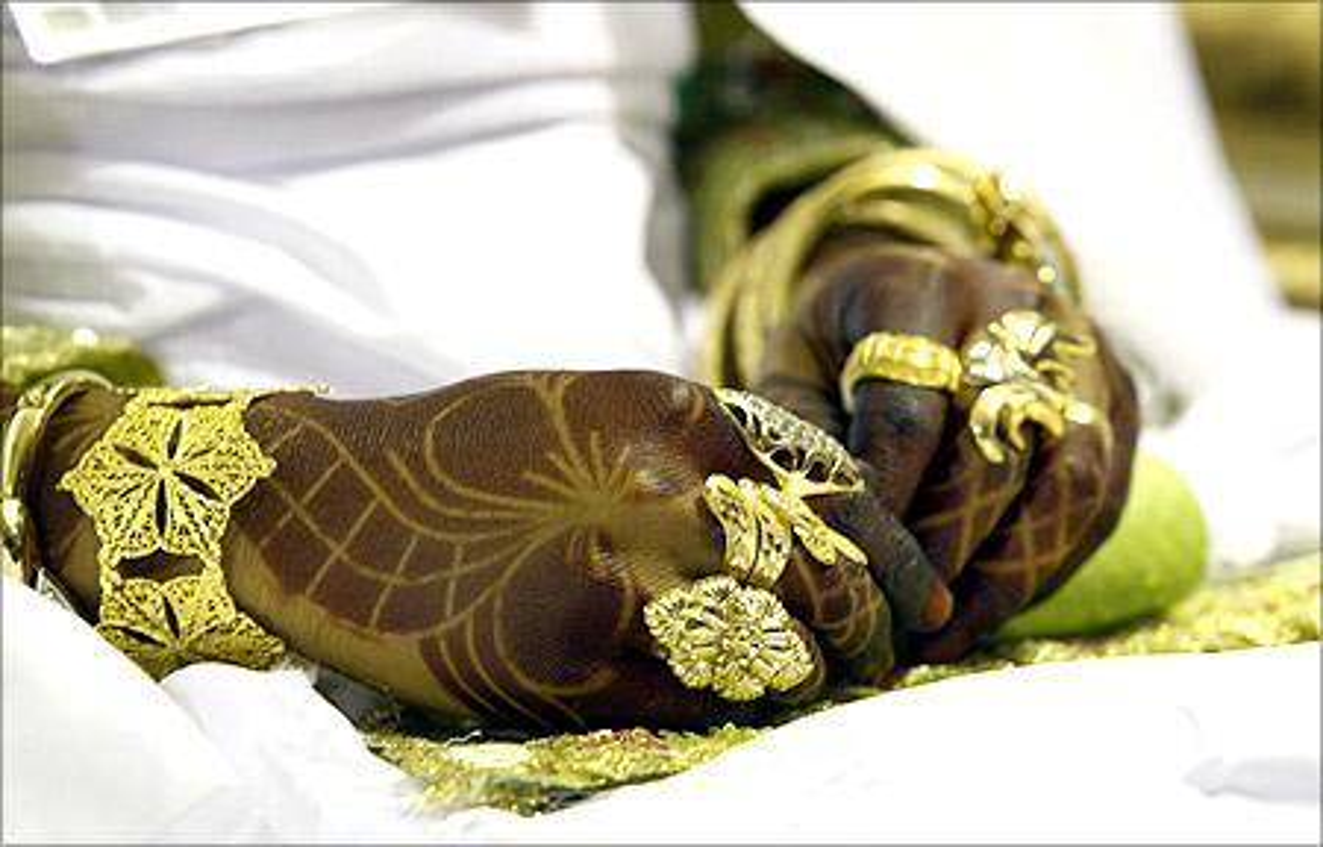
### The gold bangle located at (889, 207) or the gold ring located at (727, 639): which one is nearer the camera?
the gold ring

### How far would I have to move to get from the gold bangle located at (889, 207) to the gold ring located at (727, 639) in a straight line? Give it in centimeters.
18.9 cm

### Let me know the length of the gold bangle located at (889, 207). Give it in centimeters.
7.3 cm

